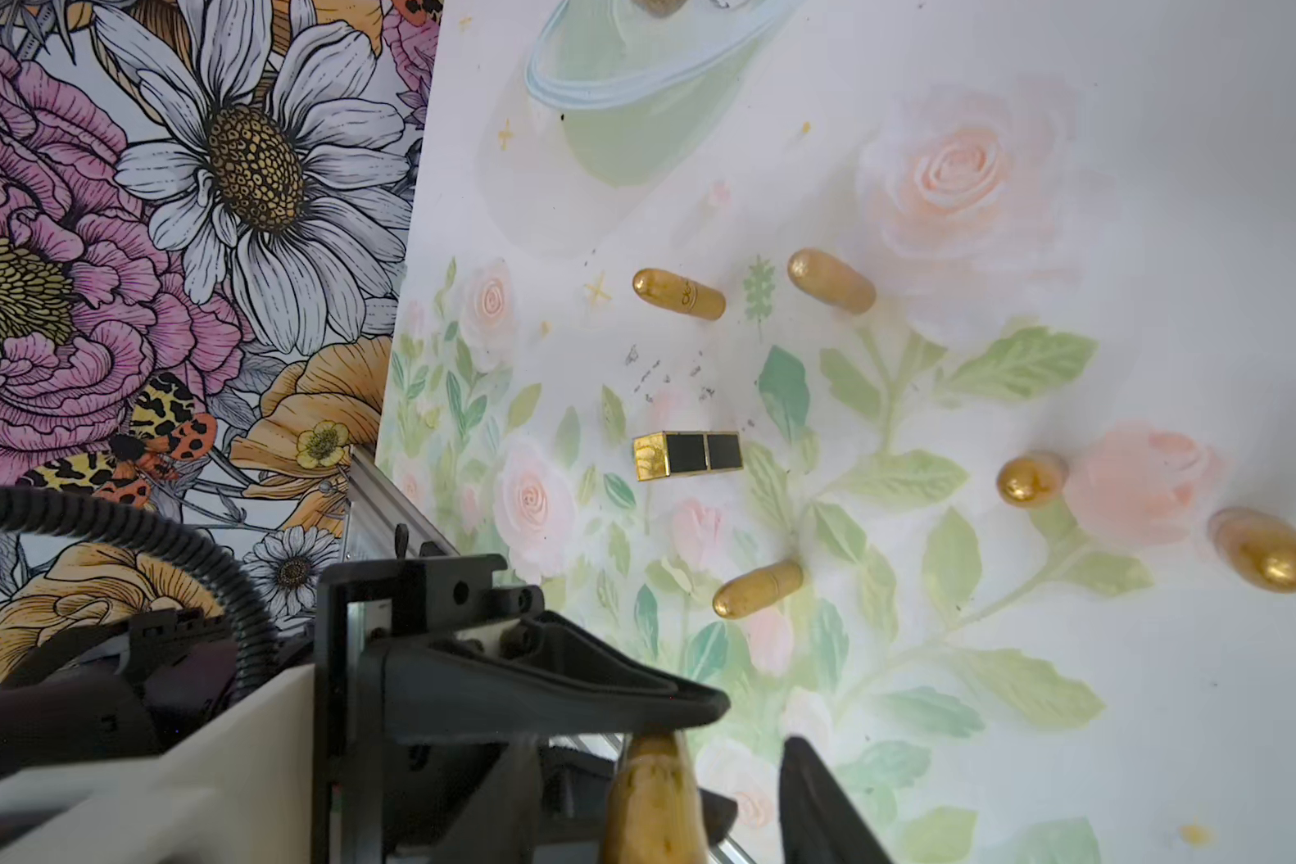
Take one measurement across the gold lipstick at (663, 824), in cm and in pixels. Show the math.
Physical span ≈ 1.8 cm
Edge pixels: (606, 824), (704, 824)
Apparent span = 704 − 606 = 98 px
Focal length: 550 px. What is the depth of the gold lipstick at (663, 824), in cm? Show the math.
Distance = focal length × physical span ÷ apparent span = 550 × 1.8 ÷ 98 = 10.1 cm
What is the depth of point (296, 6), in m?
0.52
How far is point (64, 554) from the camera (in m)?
0.54
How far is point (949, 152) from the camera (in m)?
0.27
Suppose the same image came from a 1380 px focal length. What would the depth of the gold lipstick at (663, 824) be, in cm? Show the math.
Distance = focal length × physical span ÷ apparent span = 1380 × 1.8 ÷ 98 = 25.3 cm
